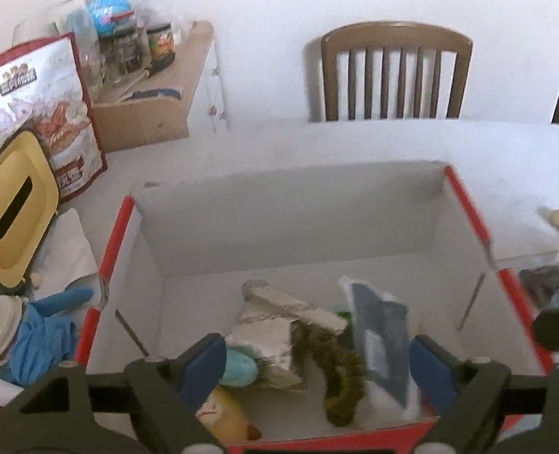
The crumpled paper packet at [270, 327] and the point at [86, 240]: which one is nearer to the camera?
crumpled paper packet at [270, 327]

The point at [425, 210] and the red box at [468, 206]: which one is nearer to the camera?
red box at [468, 206]

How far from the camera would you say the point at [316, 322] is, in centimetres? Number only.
29.6

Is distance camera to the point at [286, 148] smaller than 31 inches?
Yep

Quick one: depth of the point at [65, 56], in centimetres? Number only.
42.2

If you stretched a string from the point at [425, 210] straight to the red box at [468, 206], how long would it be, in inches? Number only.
2.6

